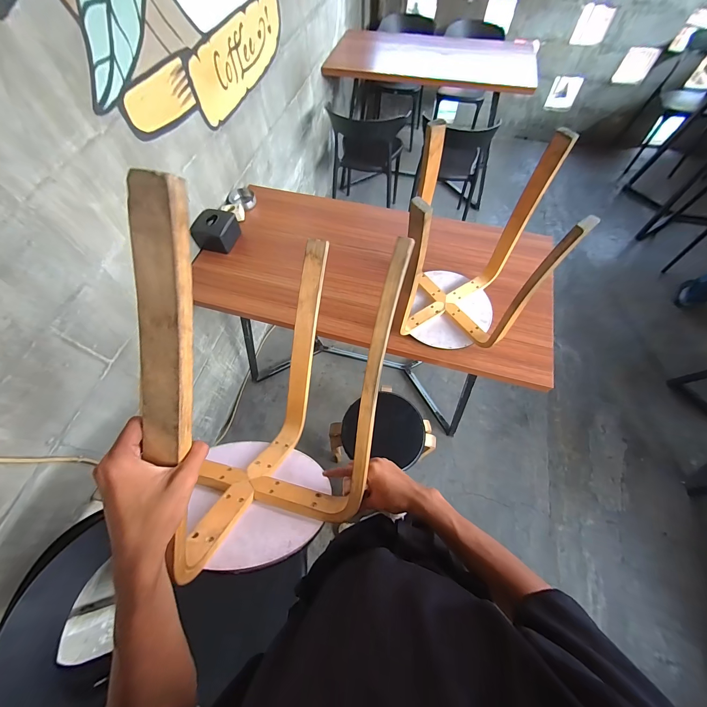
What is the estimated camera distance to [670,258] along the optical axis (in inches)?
70.48

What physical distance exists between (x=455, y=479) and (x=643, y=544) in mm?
767

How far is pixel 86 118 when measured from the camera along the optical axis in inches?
25.87

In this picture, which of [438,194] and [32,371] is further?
[438,194]

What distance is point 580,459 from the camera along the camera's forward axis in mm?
1367

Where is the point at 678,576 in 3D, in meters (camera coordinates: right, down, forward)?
(1.288, 0.884, 1.207)

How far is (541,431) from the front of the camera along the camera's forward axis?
1477mm

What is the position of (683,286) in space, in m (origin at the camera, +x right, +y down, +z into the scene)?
(1.857, -0.379, 1.711)

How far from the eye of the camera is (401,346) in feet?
3.02

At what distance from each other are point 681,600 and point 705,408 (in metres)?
0.83

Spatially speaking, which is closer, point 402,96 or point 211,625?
point 211,625

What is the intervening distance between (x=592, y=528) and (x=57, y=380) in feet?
6.33

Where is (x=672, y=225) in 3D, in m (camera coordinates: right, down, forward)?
(1.935, -0.780, 1.847)

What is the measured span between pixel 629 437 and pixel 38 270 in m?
2.19

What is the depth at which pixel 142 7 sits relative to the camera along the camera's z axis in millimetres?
716

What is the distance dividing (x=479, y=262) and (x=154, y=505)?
1.07 metres

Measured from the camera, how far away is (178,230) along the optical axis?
0.775 ft

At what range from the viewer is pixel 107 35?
2.172 feet

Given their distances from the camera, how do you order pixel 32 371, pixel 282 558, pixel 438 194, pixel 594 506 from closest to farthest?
pixel 282 558 → pixel 32 371 → pixel 594 506 → pixel 438 194

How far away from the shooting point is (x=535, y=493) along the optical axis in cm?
136.6

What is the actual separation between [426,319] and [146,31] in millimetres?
1006

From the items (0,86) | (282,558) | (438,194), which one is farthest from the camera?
(438,194)

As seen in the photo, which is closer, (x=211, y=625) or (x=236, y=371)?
(x=211, y=625)
